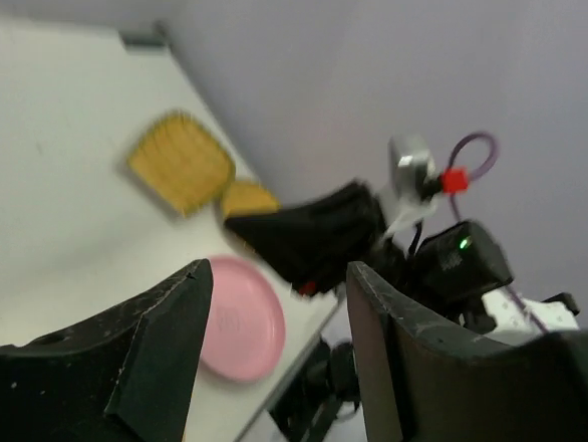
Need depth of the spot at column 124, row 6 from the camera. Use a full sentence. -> The camera is separated from the spot at column 124, row 6 by 76.7 cm.
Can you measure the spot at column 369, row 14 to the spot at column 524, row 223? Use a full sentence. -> From the spot at column 369, row 14 to the spot at column 524, row 223 it is 46.3 cm.
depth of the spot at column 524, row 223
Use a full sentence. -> The spot at column 524, row 223 has a depth from the camera of 69.9 cm.
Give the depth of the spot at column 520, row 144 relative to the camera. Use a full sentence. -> The spot at column 520, row 144 has a depth from the camera of 66.1 cm.
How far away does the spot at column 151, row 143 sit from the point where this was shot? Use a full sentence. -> The range from the camera to the spot at column 151, row 143 is 65.1 cm.
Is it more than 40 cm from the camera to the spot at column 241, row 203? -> yes
